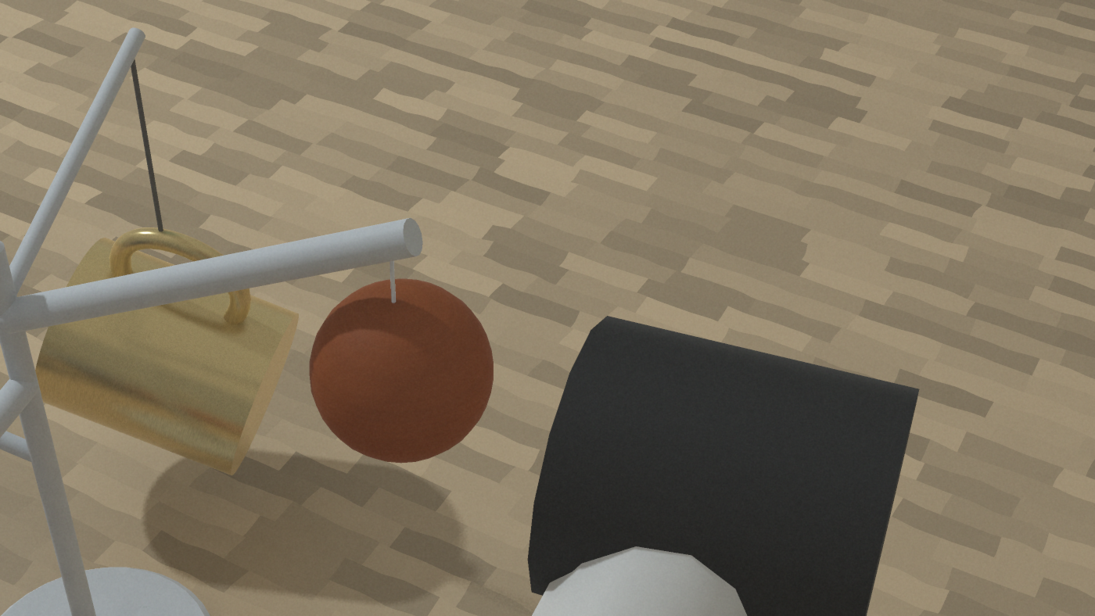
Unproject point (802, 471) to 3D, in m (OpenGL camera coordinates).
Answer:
(0.051, -0.033, -0.328)

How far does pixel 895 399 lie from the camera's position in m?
0.34

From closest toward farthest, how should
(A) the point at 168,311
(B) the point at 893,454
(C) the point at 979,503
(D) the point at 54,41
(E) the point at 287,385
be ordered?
1. (B) the point at 893,454
2. (A) the point at 168,311
3. (C) the point at 979,503
4. (E) the point at 287,385
5. (D) the point at 54,41

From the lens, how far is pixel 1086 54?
1.21m

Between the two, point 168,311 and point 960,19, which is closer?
point 168,311

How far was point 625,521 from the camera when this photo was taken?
13.13 inches

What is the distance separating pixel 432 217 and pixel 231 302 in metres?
0.29

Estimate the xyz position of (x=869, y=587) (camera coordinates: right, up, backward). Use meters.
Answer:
(0.063, -0.055, -0.322)

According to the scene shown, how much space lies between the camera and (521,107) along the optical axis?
113.5cm

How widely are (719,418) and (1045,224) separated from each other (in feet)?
2.52

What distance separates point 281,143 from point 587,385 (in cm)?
78.8

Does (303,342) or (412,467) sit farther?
(303,342)

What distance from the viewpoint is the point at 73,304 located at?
1.967ft

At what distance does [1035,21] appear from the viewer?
124.0cm

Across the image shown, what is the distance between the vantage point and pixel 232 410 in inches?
30.03

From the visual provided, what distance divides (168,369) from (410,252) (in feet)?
0.84

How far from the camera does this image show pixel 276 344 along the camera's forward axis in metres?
0.77
